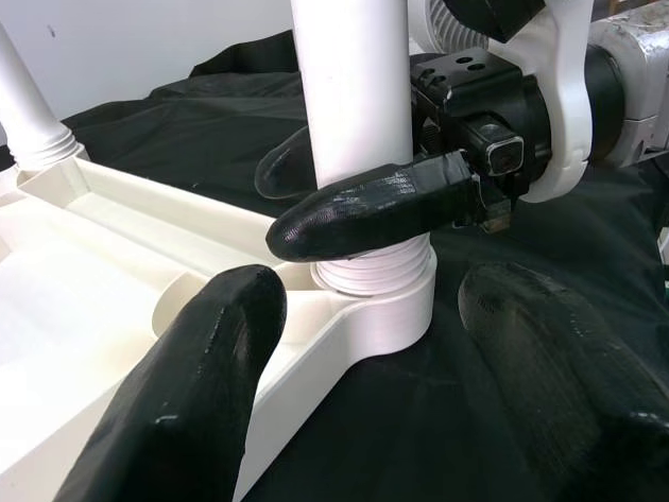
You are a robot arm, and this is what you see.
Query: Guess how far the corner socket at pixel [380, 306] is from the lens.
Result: ~7.2 in
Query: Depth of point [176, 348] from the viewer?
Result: ~2.6 in
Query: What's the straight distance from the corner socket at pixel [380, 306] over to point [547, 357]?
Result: ~4.7 in
